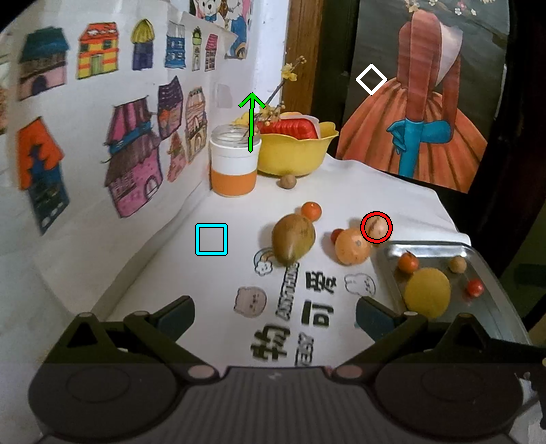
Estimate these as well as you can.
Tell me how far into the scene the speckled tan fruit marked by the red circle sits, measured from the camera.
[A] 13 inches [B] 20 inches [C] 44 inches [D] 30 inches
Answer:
[A] 13 inches
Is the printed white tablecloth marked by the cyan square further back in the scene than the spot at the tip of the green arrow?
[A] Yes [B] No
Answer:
[B] No
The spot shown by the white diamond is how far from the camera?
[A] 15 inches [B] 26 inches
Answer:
[B] 26 inches
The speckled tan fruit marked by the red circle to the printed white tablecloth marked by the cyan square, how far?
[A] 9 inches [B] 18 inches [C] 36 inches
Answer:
[A] 9 inches
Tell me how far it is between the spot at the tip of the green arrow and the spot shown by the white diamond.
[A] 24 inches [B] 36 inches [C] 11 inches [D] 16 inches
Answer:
[D] 16 inches
